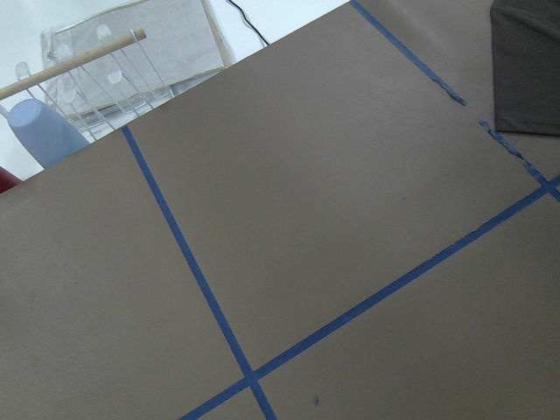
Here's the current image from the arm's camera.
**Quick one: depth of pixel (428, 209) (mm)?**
About 480 mm.

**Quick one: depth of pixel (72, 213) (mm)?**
About 550 mm.

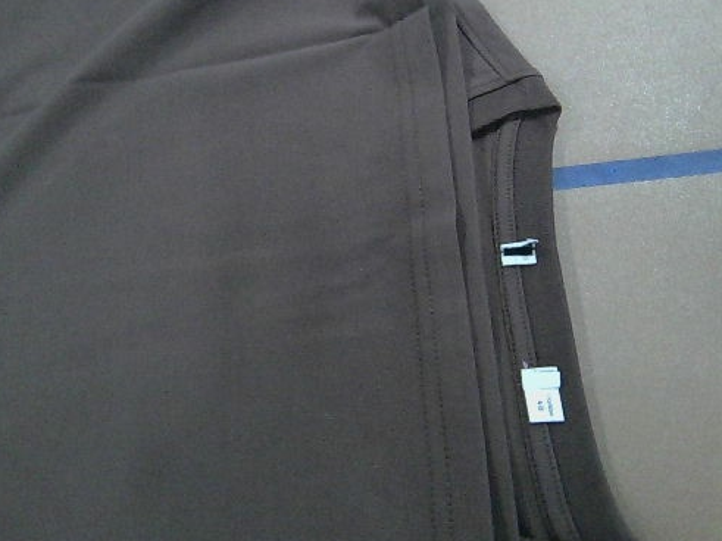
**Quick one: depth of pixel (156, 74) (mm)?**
About 344 mm.

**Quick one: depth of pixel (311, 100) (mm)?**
About 316 mm.

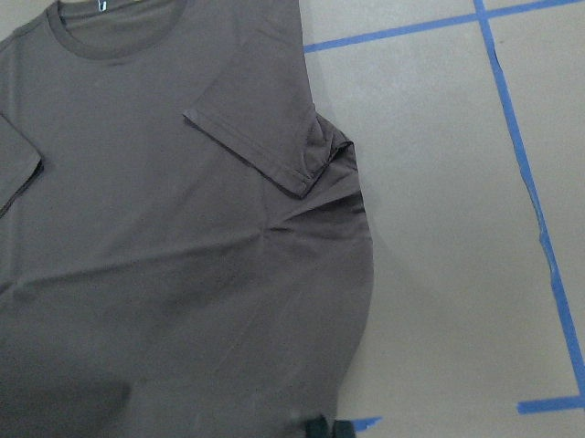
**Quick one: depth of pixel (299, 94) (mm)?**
About 477 mm.

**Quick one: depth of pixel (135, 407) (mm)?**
About 408 mm.

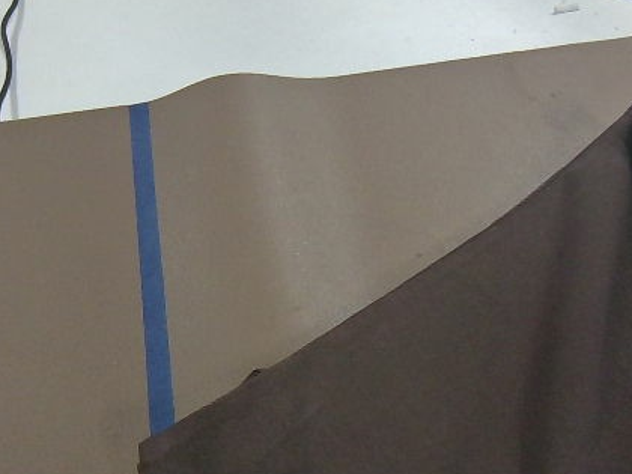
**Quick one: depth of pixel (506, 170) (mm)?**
About 346 mm.

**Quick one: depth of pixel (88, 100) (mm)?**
About 514 mm.

